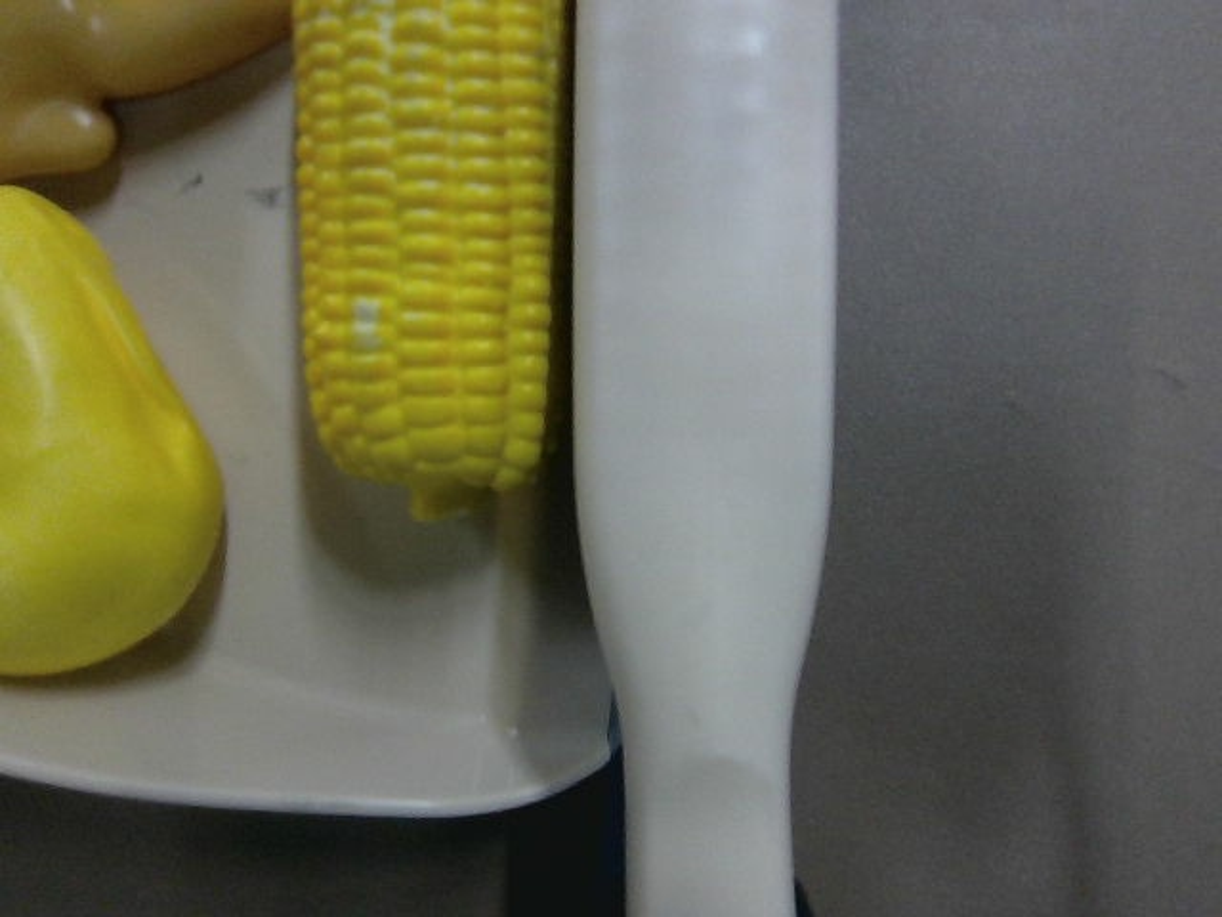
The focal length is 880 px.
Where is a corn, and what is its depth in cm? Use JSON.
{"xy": [430, 100], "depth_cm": 14.4}
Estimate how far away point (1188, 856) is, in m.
0.184
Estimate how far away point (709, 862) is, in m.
0.117
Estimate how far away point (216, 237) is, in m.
0.198
